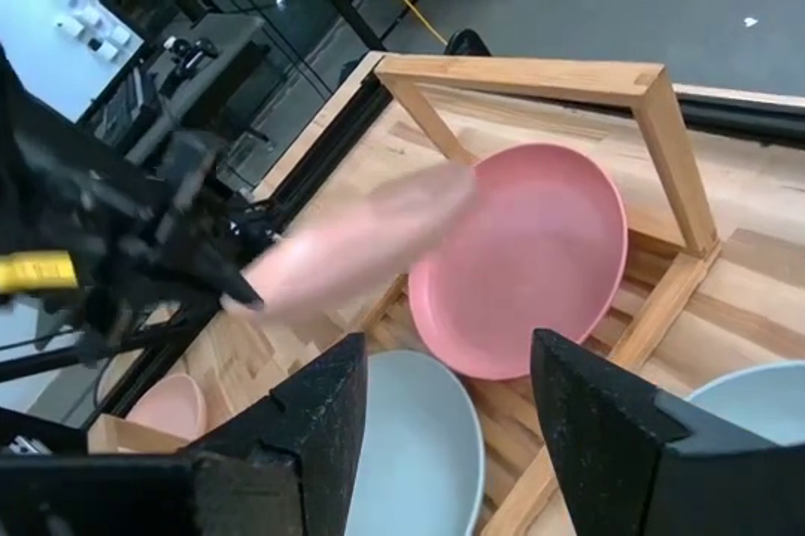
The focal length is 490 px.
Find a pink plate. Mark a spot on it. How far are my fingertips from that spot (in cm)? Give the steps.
Where the fingertips would meet: at (450, 351), depth ~ 10.9 cm
Pink plate: at (522, 273), depth ~ 38.5 cm
Forward = object depth - fingertip depth = 38.5 - 10.9 = 27.6 cm
Right of the fingertips ~ 8.4 cm
Down from the fingertips ~ -1.5 cm
Total distance = sqrt(forward**2 + right**2 + down**2) = sqrt(27.6**2 + 8.4**2 + (-1.5)**2) = 28.9 cm
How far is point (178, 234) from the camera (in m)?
0.320
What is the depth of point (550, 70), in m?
0.267
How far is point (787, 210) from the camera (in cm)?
31.6
